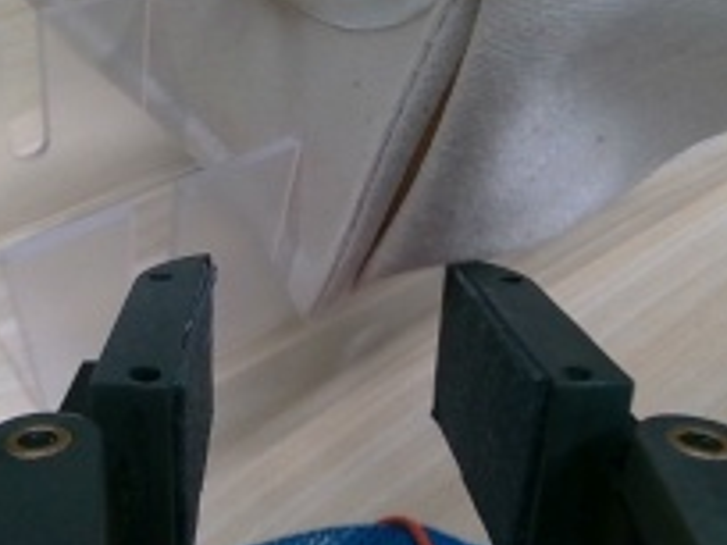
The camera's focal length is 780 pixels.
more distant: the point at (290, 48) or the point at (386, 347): point at (386, 347)
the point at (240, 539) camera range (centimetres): 17
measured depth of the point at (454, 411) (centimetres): 11
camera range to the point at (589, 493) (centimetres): 8
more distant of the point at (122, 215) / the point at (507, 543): point at (122, 215)
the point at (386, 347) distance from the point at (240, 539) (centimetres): 7
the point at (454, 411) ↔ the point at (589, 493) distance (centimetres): 3
